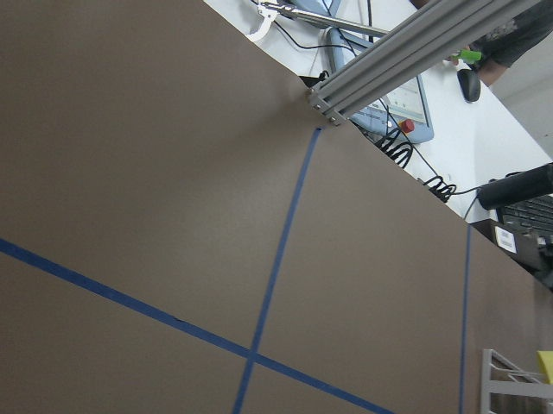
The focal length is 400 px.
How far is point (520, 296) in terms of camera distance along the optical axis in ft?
2.759

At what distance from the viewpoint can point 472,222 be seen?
1005 mm

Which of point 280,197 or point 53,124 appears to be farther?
point 280,197

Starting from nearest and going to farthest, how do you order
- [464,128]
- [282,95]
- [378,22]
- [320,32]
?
[282,95] → [320,32] → [378,22] → [464,128]

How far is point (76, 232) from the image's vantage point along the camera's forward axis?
376 mm

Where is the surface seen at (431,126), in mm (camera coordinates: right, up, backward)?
(371, 197, -958)

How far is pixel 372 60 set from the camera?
51.9cm

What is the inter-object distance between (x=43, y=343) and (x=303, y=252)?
0.307m

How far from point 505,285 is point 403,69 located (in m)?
0.546

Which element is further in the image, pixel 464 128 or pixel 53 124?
pixel 464 128

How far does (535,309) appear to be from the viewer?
0.863 meters

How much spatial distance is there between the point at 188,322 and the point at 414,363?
0.365 metres

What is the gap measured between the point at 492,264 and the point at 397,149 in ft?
1.004

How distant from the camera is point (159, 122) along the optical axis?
1.501 ft

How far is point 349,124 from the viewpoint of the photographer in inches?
25.82

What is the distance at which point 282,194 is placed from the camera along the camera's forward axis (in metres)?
0.535

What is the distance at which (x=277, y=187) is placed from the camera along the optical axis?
0.534 metres

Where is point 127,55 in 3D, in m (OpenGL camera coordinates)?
(-0.170, 0.175, -0.457)

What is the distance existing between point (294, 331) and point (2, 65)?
415mm

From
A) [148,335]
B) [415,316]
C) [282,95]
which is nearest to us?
[148,335]

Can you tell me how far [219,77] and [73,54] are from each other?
17.6 cm

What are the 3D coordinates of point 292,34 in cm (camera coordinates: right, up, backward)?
(3.2, 34.8, -80.2)
